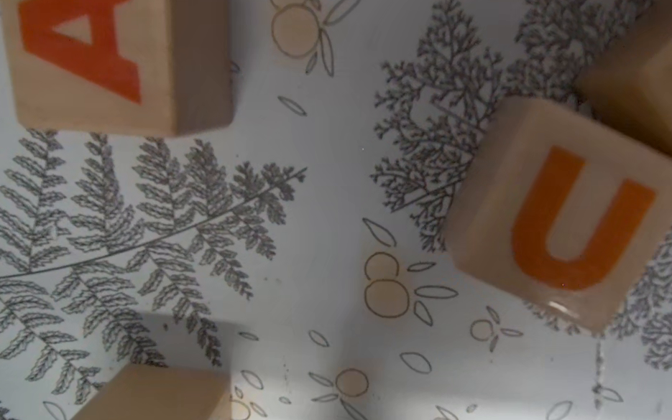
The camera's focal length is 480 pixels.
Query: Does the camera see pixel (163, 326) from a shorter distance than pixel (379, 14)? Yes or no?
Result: No
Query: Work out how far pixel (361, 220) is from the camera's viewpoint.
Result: 0.114 m
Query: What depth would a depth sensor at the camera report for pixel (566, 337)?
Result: 0.114 m
